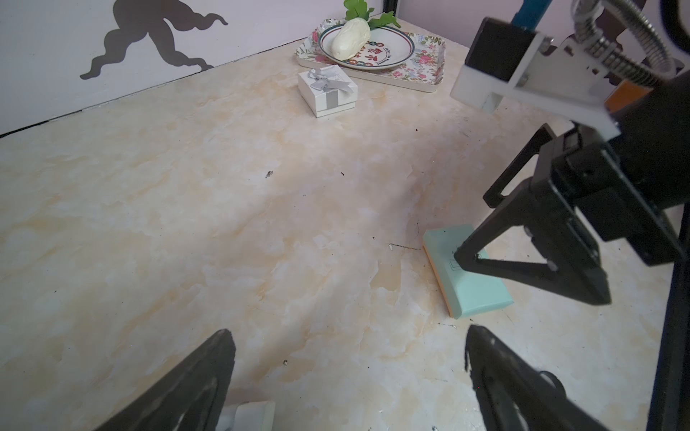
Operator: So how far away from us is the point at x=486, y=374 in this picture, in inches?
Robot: Looks like 3.3 in.
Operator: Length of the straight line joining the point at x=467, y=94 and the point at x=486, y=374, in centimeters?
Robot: It comes to 15.0 cm.
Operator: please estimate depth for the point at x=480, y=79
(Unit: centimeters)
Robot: Around 15.4 cm.
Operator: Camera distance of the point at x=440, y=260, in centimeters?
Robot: Approximately 23.3 cm.
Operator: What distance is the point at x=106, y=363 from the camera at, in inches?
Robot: Somewhere near 7.7 in.
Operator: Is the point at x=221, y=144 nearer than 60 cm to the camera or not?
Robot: Yes
